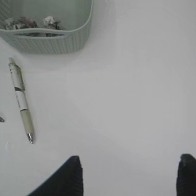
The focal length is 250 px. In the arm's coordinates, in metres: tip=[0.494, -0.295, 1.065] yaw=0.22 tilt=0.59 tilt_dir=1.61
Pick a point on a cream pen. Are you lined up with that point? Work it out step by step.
Cream pen: at (21, 101)
Where the gripper would land: (105, 153)
Gap right in the picture ≈ -0.136 m
Gap up in the picture ≈ 0.084 m
Picture right, in the arm's axes = (cos(yaw), sin(yaw)) = (cos(0.22), sin(0.22)) = (0.976, 0.218)
Picture up, in the arm's axes = (-sin(yaw), cos(yaw)) = (-0.218, 0.976)
Move = gap right × picture right + gap up × picture up = -0.136 × (0.976, 0.218) + 0.084 × (-0.218, 0.976) = (-0.151, 0.052) m
Goal = tip + move = (0.494, -0.295) + (-0.151, 0.052) = (0.343, -0.243) m
Distance to move = √((-0.151)² + 0.052²) = 0.160 m
Lined up (within 0.02 m)? 0.160 ≥ 0.02, so no
